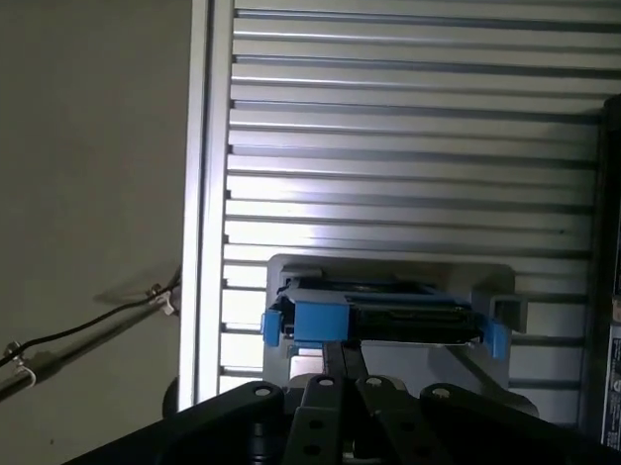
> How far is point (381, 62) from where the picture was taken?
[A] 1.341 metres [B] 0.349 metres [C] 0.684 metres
[B] 0.349 metres
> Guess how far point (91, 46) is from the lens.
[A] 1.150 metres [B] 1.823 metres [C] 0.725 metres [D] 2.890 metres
[A] 1.150 metres
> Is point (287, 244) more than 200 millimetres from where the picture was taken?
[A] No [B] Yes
[B] Yes
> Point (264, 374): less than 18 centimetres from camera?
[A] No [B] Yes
[A] No
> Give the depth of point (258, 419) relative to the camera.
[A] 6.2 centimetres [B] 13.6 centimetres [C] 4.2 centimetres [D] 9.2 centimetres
[D] 9.2 centimetres
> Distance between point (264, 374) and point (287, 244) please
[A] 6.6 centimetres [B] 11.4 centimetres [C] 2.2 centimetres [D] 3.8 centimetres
[B] 11.4 centimetres
